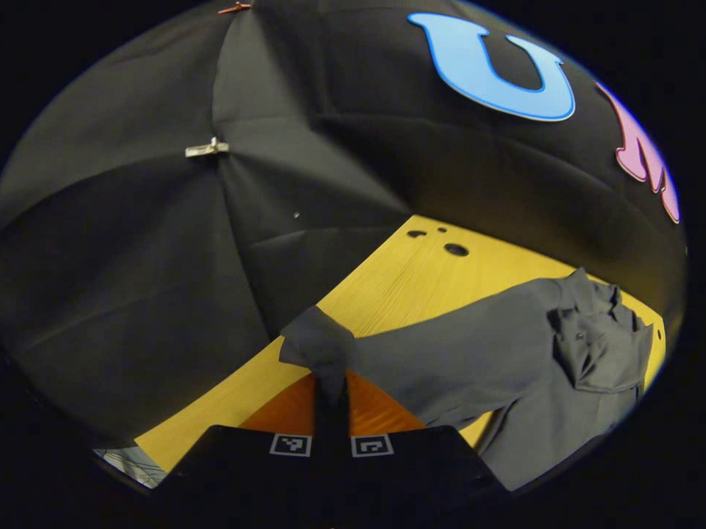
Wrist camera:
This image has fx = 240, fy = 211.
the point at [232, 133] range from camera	41.2 cm
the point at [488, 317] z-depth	28.1 cm
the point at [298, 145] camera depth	48.4 cm
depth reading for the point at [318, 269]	62.1 cm
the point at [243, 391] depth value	18.3 cm
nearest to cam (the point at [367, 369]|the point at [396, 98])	The point at [367, 369]
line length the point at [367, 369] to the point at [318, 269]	42.9 cm
